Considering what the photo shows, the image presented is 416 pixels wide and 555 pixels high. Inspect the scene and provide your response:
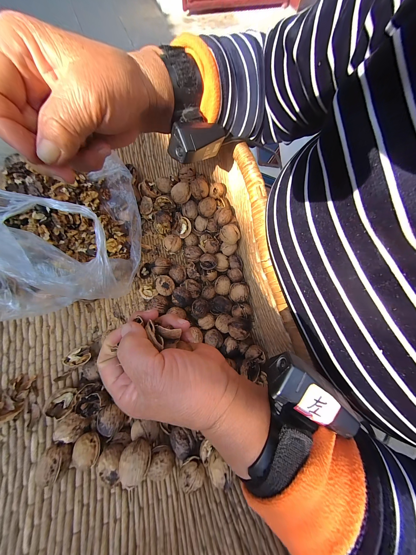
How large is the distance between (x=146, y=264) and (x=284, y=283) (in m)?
0.226

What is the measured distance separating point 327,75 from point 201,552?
47.6 centimetres

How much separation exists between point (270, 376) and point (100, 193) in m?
0.338

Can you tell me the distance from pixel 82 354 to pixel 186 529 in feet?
0.744

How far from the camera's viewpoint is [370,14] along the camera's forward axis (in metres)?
0.128

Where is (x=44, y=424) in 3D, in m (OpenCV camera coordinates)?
(-0.210, 0.189, 0.227)

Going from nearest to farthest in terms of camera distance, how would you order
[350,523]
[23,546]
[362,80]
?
1. [350,523]
2. [362,80]
3. [23,546]

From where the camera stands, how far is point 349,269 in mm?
140

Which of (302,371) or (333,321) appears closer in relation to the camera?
(302,371)

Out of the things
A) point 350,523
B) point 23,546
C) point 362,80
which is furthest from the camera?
point 23,546

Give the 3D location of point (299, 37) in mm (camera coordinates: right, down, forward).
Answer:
(87, -228, 169)

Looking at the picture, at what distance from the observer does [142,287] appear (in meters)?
0.296

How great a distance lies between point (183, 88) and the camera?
0.174 m

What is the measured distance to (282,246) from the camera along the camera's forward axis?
181 millimetres

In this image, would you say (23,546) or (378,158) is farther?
(23,546)

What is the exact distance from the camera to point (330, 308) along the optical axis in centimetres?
15.3

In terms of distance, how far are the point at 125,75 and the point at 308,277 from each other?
0.217m

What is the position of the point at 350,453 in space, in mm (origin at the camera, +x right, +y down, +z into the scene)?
(100, 124, 124)

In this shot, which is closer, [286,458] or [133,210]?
[286,458]

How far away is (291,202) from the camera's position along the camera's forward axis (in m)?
0.172

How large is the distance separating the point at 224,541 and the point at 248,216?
37.0cm

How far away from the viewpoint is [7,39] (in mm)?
105

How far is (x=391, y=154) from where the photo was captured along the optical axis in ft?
0.383
